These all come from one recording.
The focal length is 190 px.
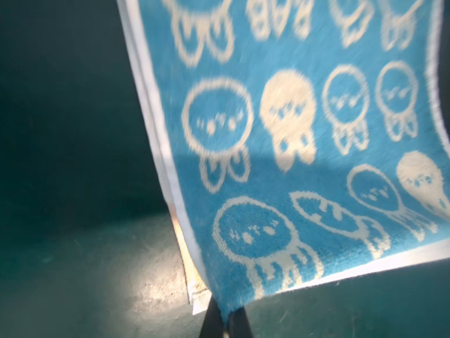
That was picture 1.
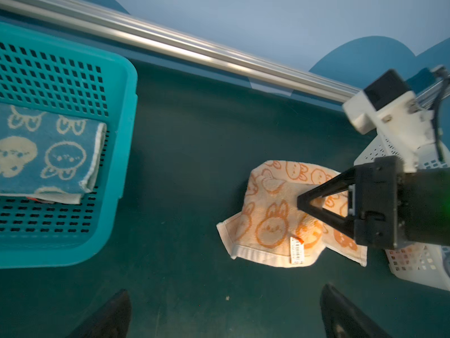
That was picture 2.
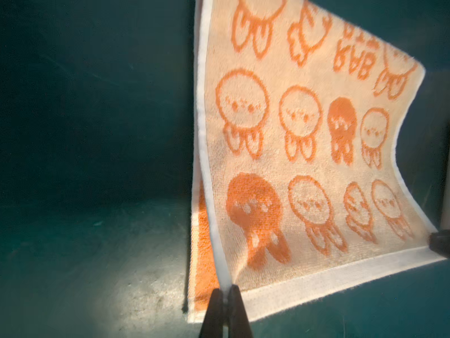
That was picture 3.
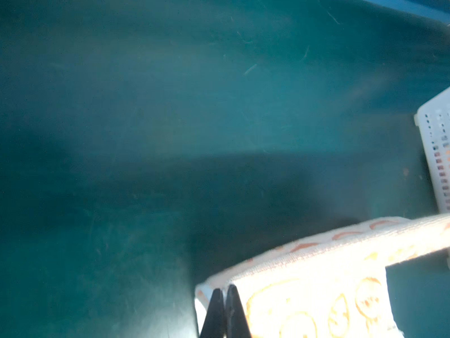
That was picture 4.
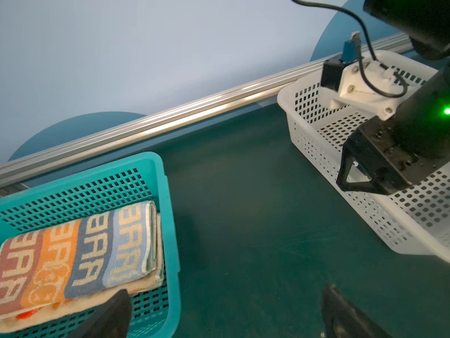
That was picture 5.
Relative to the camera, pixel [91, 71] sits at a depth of 355 mm.
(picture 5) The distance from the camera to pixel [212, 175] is 397 mm.
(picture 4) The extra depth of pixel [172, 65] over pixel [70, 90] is 33 mm.
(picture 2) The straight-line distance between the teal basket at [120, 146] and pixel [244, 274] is 251 mm.
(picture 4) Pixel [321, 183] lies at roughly 238 mm from the camera.
